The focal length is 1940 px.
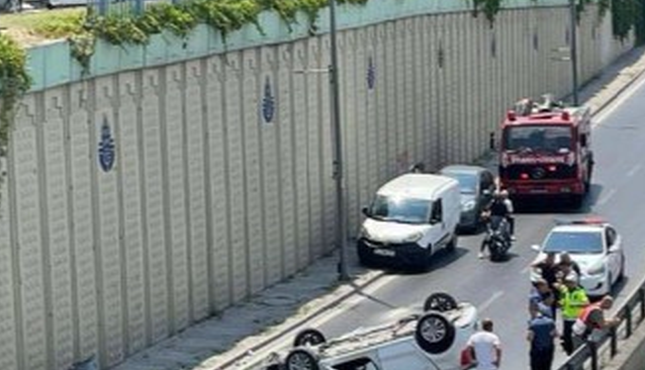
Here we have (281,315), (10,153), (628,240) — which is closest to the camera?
(10,153)

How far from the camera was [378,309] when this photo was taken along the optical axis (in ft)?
131

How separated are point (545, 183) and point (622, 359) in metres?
21.4

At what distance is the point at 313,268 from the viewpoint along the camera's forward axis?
4575cm

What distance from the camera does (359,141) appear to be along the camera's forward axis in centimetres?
5112

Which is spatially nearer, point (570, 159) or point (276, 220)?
point (276, 220)

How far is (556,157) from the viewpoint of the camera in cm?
5240

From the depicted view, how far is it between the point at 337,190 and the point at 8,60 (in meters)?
15.0

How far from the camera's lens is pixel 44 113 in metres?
32.2

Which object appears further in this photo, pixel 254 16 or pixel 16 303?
pixel 254 16

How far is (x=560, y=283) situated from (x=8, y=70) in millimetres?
10473

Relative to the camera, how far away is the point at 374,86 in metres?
52.7

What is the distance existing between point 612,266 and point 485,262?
556 centimetres

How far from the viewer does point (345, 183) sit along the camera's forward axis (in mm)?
49393

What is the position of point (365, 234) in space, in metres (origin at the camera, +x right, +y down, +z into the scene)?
(1.00, 1.16, 45.41)

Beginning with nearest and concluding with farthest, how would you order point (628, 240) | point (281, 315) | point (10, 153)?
point (10, 153) → point (281, 315) → point (628, 240)

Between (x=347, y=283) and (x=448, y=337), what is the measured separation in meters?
13.0

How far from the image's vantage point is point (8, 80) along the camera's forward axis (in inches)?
1197

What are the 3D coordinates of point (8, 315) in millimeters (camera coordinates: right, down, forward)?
(-4977, 2071, 30531)

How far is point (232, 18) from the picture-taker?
40802mm

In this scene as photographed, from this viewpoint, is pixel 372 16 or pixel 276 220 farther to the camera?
pixel 372 16

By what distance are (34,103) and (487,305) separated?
12.2 metres

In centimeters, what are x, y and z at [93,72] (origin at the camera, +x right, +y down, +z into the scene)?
(-402, -199, 3398)
